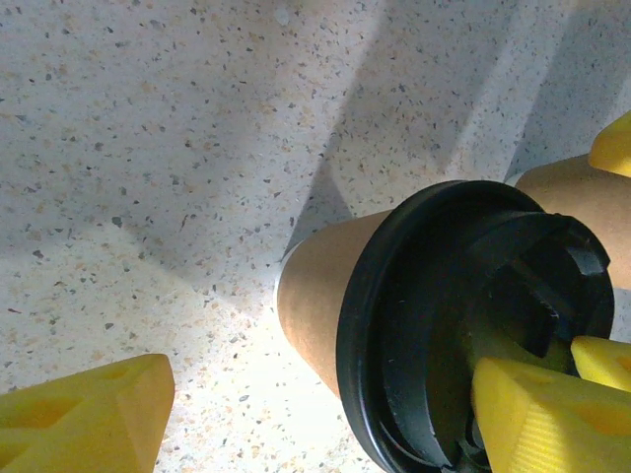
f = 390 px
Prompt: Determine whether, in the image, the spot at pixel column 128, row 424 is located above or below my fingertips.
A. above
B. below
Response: B.

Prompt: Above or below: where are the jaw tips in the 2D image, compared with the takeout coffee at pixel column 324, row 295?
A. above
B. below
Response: B.

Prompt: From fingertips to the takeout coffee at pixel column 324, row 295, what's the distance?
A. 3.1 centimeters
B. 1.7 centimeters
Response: A.

